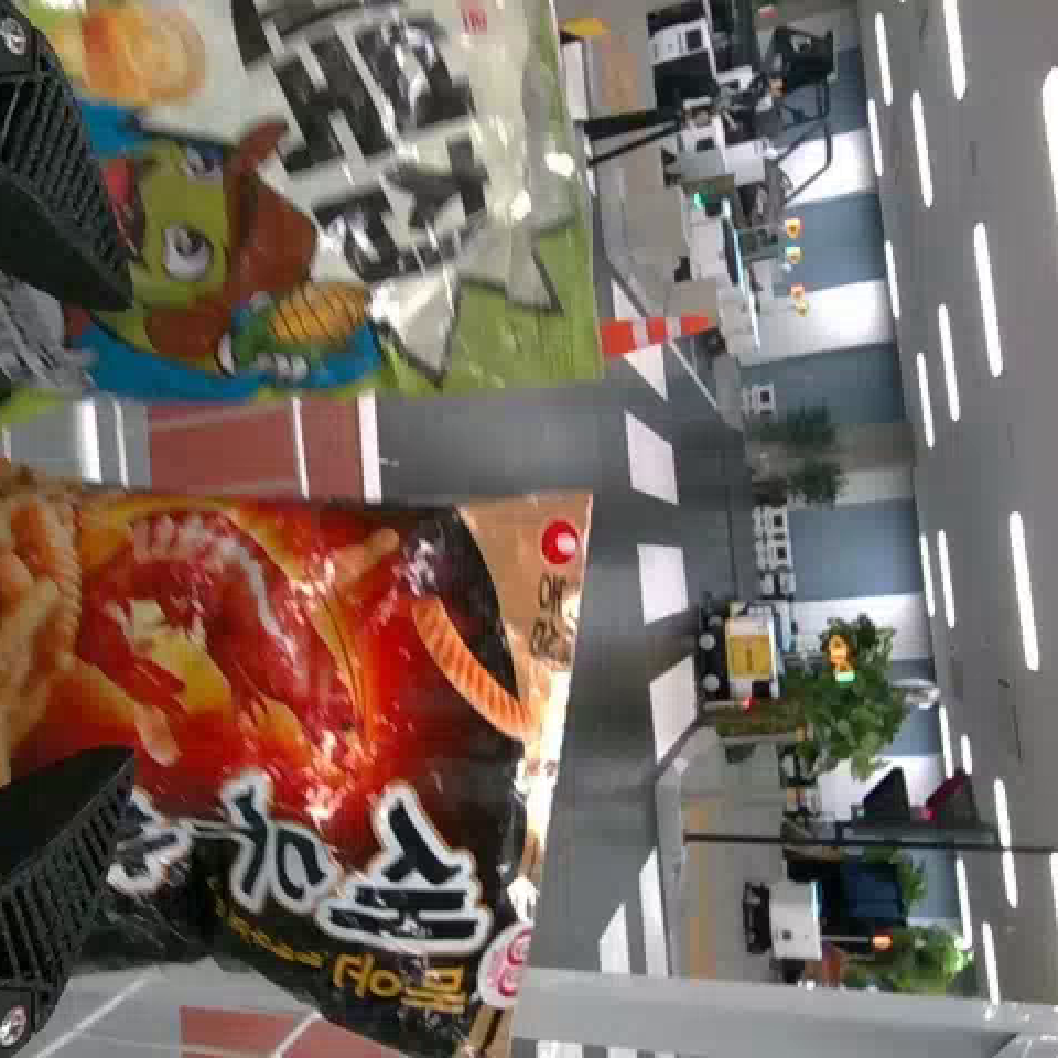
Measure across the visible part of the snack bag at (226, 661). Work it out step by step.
Physical size ≈ 12.5 cm
Edges: (181, 957), (251, 501)
Apparent size = sqrt((251 - 181)^2 + (957 - 501)^2) = 461 px
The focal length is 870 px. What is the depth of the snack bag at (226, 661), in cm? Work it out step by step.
Depth = focal length * physical size / apparent size = 870 * 12.5 / 461 = 23.6 cm
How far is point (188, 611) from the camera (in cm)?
23.8
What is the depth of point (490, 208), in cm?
24.1
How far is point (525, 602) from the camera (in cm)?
24.7
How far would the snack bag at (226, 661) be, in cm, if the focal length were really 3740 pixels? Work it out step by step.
Depth = focal length * physical size / apparent size = 3740 * 12.5 / 461 = 101.4 cm
